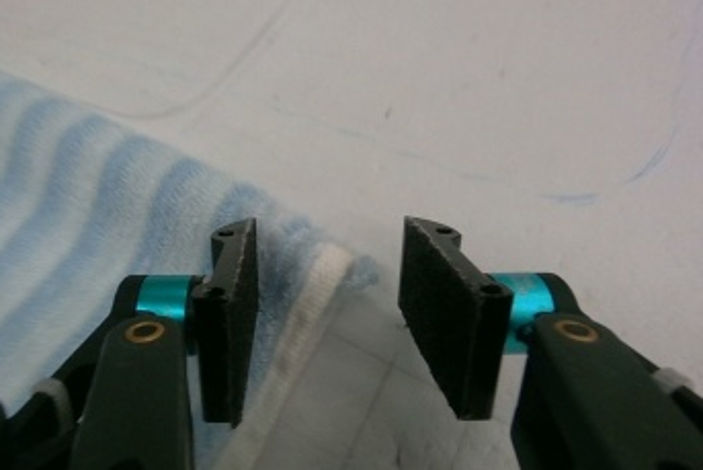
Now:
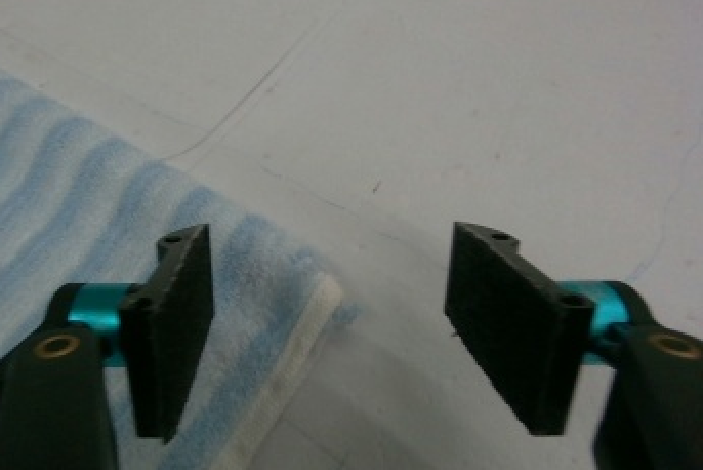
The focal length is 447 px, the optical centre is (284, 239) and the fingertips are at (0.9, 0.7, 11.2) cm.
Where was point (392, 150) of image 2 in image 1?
[399, 78]
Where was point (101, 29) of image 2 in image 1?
[97, 5]
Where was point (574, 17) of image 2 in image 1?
out of view
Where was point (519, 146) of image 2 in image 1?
[522, 62]
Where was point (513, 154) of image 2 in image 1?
[517, 71]
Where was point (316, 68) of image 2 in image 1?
[315, 15]
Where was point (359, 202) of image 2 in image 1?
[373, 127]
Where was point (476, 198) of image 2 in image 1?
[486, 111]
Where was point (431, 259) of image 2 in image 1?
[451, 168]
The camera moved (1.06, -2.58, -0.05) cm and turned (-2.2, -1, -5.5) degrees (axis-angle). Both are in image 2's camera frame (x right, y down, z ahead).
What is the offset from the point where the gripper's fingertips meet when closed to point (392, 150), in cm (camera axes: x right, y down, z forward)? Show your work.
Match in image 1: (399, 78)
Lens distortion: small
Without the rotation = (399, 78) rotated by (2.2, 1, 5.5) degrees = (425, 70)
Shift in y = 70 - 150 = -80 px
Pixels from centre = 70 - 239 = -169 px
Depth = (focal length * move down - pixels from centre * move ahead) / shift = (447 * (-2.58) - (-169) * (-0.05)) / (-80) = (-1153.26 - 8.45) / (-80) = -1161.71 / (-80) = 14.5 cm
Right of the camera = (x - centre x) * depth / focal length = (392 - 284) * 14.5 / 447 = 3.5 cm
Down from the camera = (y - centre y) * depth / focal length = (150 - 239) * 14.5 / 447 = -2.9 cm
From the fingertips = (right, down, depth) - fingertips = (3.5, -2.9, 14.5) - (0.9, 0.7, 11.2) = (2.6, -3.6, 3.3) cm
Between the fingers? no
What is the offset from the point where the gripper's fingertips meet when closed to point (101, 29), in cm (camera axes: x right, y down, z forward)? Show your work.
Match in image 1: (97, 5)
Lens distortion: small
Without the rotation = (97, 5) rotated by (2.2, 1, 5.5) degrees = (127, -33)
Shift in y = -33 - 29 = -62 px
Pixels from centre = -33 - 239 = -272 px
Depth = (focal length * move down - pixels from centre * move ahead) / shift = (447 * (-2.58) - (-272) * (-0.05)) / (-62) = (-1153.26 - 13.6) / (-62) = -1166.86 / (-62) = 18.8 cm
Right of the camera = (x - centre x) * depth / focal length = (101 - 284) * 18.8 / 447 = -7.7 cm
Down from the camera = (y - centre y) * depth / focal length = (29 - 239) * 18.8 / 447 = -8.8 cm
From the fingertips = (right, down, depth) - fingertips = (-7.7, -8.8, 18.8) - (0.9, 0.7, 11.2) = (-8.6, -9.5, 7.6) cm
Between the fingers? no
